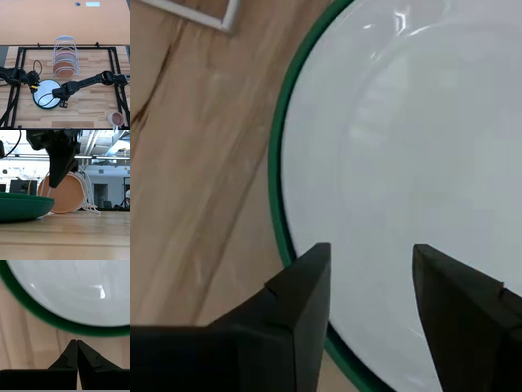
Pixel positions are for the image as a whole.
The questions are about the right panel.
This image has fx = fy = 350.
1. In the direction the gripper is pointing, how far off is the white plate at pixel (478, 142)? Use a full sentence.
The axial distance from the jaws to the white plate at pixel (478, 142) is 0.114 m.
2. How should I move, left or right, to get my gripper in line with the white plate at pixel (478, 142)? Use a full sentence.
Aligning the TCP with the white plate at pixel (478, 142) requires a shift to the right.
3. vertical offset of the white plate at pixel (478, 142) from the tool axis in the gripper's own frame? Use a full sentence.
In the tool frame, the up-or-down offset from the tool line to the white plate at pixel (478, 142) is 0.015 m up.
